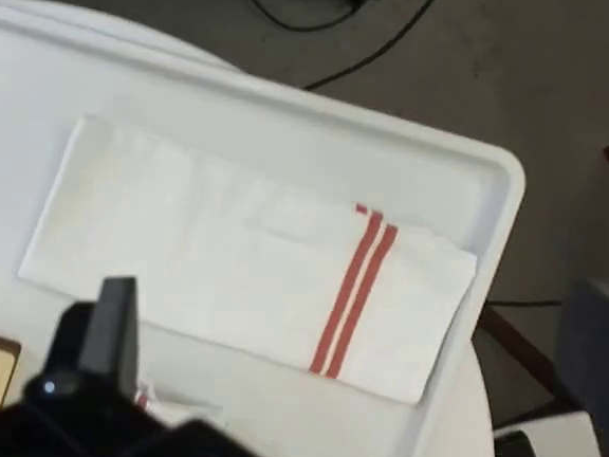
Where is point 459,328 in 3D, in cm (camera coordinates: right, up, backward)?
(12.7, -8.3, -67.2)

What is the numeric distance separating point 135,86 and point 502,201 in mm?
311

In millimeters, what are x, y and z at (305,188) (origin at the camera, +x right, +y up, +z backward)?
(-1, 32, -636)

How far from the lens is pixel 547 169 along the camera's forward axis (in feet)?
5.229

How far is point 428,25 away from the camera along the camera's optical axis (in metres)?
1.524

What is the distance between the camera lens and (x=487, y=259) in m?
0.665

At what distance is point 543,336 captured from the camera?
167.5 centimetres

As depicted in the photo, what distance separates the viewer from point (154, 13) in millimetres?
1443

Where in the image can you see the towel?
(180, 412)

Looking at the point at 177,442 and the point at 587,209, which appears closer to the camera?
the point at 177,442

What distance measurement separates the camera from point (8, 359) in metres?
0.582

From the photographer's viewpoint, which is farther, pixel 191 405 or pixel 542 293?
pixel 542 293

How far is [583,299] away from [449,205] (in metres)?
0.503

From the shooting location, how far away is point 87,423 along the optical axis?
103 millimetres

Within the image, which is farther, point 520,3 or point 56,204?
point 520,3

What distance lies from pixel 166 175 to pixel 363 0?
997mm

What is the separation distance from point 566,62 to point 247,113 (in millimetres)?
1120

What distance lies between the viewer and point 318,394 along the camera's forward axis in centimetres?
66.4
